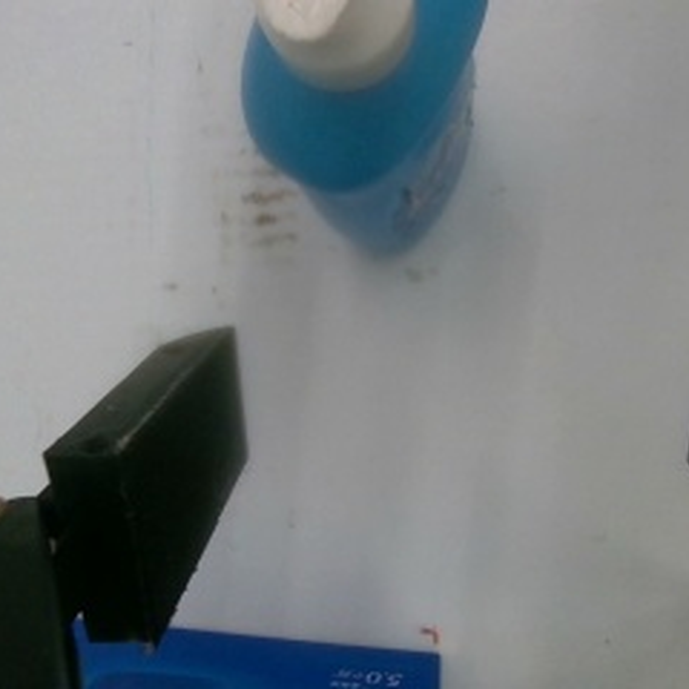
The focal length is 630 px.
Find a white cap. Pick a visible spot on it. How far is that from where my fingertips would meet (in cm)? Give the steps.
Where the fingertips would meet: at (461, 386), depth ≈ 11.4 cm
White cap: at (343, 38), depth ≈ 12.0 cm
Ahead = object depth - fingertip depth = 12.0 - 11.4 = 0.6 cm
Right of the fingertips ≈ -2.2 cm
Down from the fingertips ≈ -6.7 cm
Distance = sqrt(ahead^2 + right^2 + down^2) = sqrt(0.6^2 + (-2.2)^2 + (-6.7)^2) = 7.1 cm
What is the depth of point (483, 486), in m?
0.319
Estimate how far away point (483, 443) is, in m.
0.317
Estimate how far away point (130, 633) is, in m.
0.075
